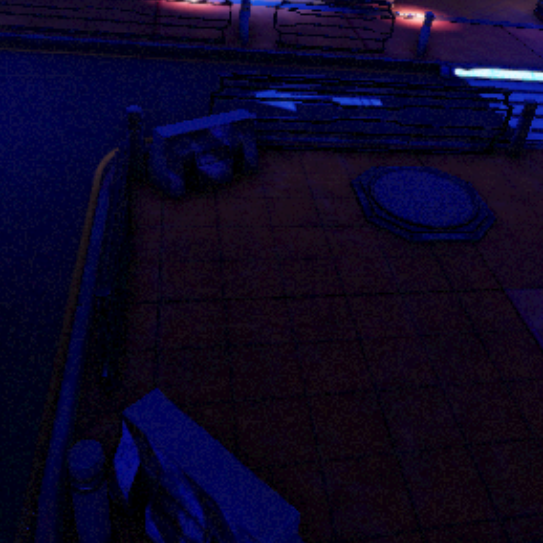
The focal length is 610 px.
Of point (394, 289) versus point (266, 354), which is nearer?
point (266, 354)

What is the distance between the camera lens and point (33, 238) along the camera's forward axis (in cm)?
795

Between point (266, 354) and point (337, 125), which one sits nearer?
point (266, 354)

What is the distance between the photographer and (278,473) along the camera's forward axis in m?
5.45

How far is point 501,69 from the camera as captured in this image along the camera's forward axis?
14148mm

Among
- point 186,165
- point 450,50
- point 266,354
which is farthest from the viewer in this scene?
point 450,50

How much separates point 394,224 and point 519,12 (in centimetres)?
1471

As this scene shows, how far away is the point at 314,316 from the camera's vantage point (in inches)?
273

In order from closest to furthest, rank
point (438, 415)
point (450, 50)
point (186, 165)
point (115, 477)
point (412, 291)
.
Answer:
point (115, 477), point (438, 415), point (412, 291), point (186, 165), point (450, 50)

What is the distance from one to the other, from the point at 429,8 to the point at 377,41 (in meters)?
5.46

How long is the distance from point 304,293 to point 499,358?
229cm

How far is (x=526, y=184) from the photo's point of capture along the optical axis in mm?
9697

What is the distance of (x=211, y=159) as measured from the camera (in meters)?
8.62

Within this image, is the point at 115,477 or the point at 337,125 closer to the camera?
the point at 115,477

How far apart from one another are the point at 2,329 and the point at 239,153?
3920mm

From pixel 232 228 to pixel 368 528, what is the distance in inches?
164

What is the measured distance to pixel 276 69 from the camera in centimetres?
1312

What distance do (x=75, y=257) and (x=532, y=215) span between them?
6.49 meters

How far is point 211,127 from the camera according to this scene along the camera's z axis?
8.39 meters

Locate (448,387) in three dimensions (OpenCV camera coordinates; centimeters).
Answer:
(183, 115, 627)

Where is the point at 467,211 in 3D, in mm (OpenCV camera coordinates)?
(2899, -904, 8691)

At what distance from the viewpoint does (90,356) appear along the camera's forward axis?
630 cm

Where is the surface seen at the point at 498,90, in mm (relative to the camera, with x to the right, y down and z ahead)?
(3783, -3016, 9553)
